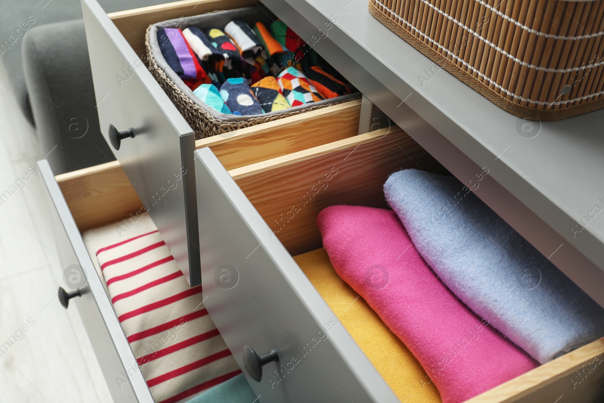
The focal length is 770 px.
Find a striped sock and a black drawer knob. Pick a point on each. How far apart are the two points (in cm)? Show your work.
Striped sock: pixel (181, 56), depth ≈ 101.0 cm
Black drawer knob: pixel (257, 362), depth ≈ 71.7 cm
Gap across the image ≈ 36.0 cm
Depth gap = 101.0 − 71.7 = 29.3 cm
Total distance = √(gap across the image² + depth gap²) = √(36.0² + 29.3²) = 46.4 cm
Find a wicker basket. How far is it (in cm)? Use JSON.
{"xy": [190, 101], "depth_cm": 89.6}
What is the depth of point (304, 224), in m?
0.883
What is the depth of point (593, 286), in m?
0.628
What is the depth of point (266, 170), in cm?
80.1
